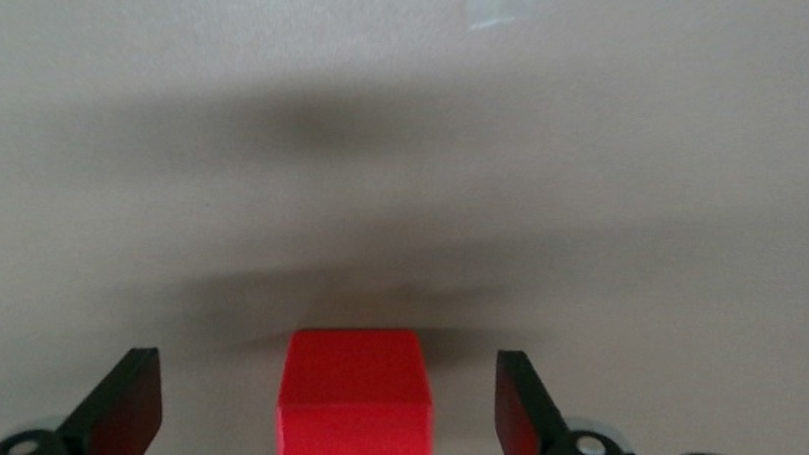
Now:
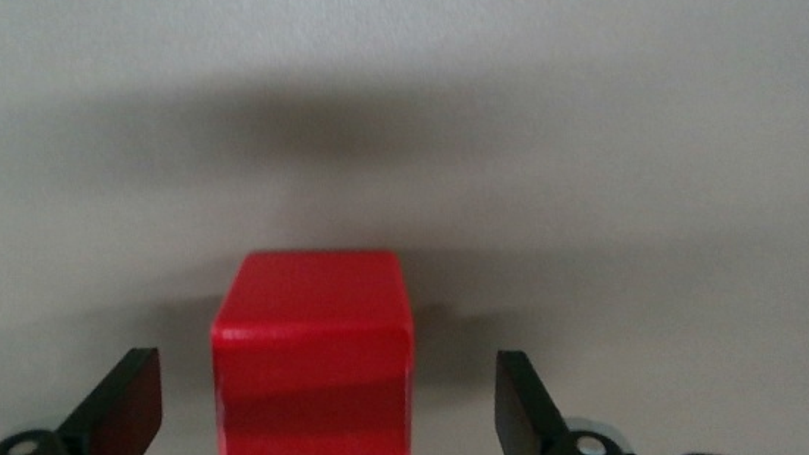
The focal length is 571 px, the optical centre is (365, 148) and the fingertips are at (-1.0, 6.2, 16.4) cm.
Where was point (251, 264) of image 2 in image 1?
[301, 340]
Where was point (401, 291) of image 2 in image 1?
[423, 374]
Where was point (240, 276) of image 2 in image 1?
[292, 352]
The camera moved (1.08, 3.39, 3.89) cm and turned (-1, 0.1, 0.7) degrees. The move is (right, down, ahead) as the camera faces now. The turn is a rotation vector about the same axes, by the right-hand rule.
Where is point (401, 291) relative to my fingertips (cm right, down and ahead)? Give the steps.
Same point in image 1: (423, 374)
Lens distortion: small
Corrected for the turn = (423, 374) rotated by (1, -0.1, -0.7) degrees = (424, 362)
Disparity in y = 362 - 291 = 71 px
Pixels from centre = 362 - 148 = 214 px
Depth = (focal length * move down - pixels from centre * move ahead) / disparity = (571 * 3.39 - 214 * 3.89) / 71 = (1935.69 - 832.46) / 71 = 1103.23 / 71 = 15.5 cm
Right of the camera = (x - centre x) * depth / focal length = (401 - 365) * 15.5 / 571 = 1.0 cm
Down from the camera = (y - centre y) * depth / focal length = (291 - 148) * 15.5 / 571 = 3.9 cm
From the fingertips = (right, down, depth) - fingertips = (1.0, 3.9, 15.5) - (-1.0, 6.2, 16.4) = (2.0, -2.3, -0.9) cm
Between the fingers? no
